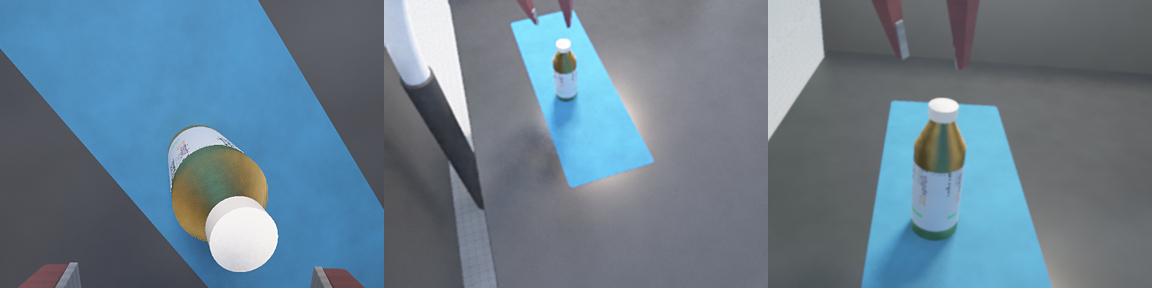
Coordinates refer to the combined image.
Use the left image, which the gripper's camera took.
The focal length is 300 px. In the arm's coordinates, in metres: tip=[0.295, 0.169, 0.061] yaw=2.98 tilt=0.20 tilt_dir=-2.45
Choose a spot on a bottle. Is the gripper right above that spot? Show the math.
Bottle: at (222, 186)
Where the gripper would land: (179, 186)
Offset right in the picture ≈ 0.019 m
Offset up in the picture ≈ 0.006 m
Picture right, in the arm's axes = (cos(yaw), sin(yaw)) = (cos(2.98), sin(2.98)) = (-0.987, 0.161)
Picture up, in the arm's axes = (-sin(yaw), cos(yaw)) = (-0.161, -0.987)
Move = offset right × picture right + offset up × picture up = 0.019 × (-0.987, 0.161) + 0.006 × (-0.161, -0.987) = (-0.020, -0.003) m
Target = tip + move = (0.295, 0.169) + (-0.020, -0.003) = (0.275, 0.166) m
Distance to move = √((-0.020)² + (-0.003)²) = 0.02022 m
Lined up (within 0.02 m)? 0.02022 ≥ 0.02, so no
